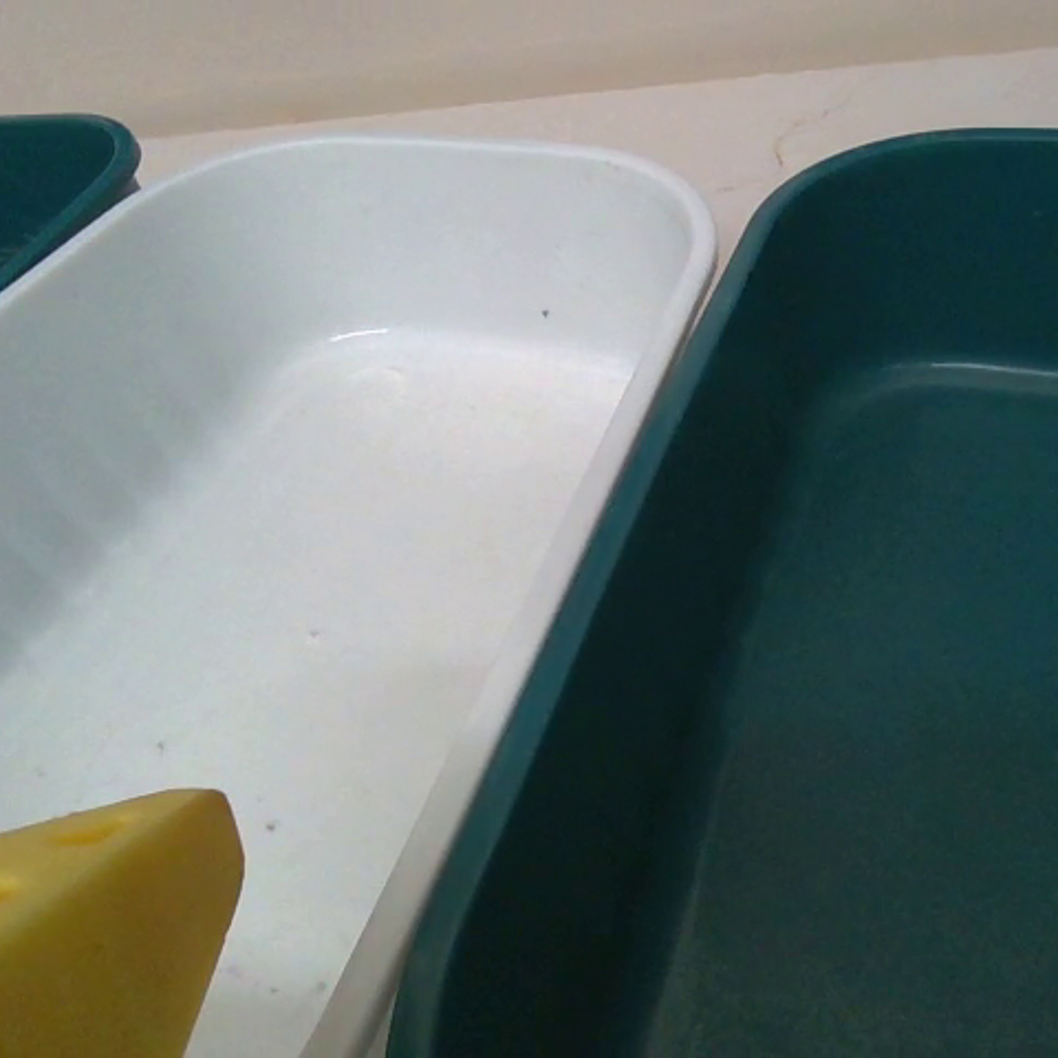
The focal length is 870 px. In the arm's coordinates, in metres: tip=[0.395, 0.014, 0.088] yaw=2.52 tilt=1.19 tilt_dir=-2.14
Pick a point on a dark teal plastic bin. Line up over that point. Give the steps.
Dark teal plastic bin: pixel (979, 541)
Where the gripper would land: (711, 998)
Gap right in the image ≈ 0.065 m
Gap up in the image ≈ 0.095 m
Image right, in the arm's axes = (cos(yaw), sin(yaw)) = (cos(2.52), sin(2.52)) = (-0.813, 0.582)
Image up, in the arm's axes = (-sin(yaw), cos(yaw)) = (-0.582, -0.813)
Move = gap right × image right + gap up × image up = 0.065 × (-0.813, 0.582) + 0.095 × (-0.582, -0.813) = (-0.108, -0.039) m
New position = tip + move = (0.395, 0.014) + (-0.108, -0.039) = (0.287, -0.025) m
Length of the move = √((-0.108)² + (-0.039)²) = 0.115 m
Lined up before the move (within 0.02 m)? 0.115 ≥ 0.02, so no
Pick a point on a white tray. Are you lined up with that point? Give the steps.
White tray: pixel (294, 435)
Where the gripper would land: (711, 998)
Gap right in the image ≈ -0.118 m
Gap up in the image ≈ 0.149 m
Image right, in the arm's axes = (cos(yaw), sin(yaw)) = (cos(2.52), sin(2.52)) = (-0.813, 0.582)
Image up, in the arm's axes = (-sin(yaw), cos(yaw)) = (-0.582, -0.813)
Move = gap right × image right + gap up × image up = -0.118 × (-0.813, 0.582) + 0.149 × (-0.582, -0.813) = (0.009, -0.190) m
New position = tip + move = (0.395, 0.014) + (0.009, -0.190) = (0.404, -0.176) m
Length of the move = √(0.009² + (-0.190)²) = 0.190 m
Lined up (within 0.02 m)? 0.190 ≥ 0.02, so no
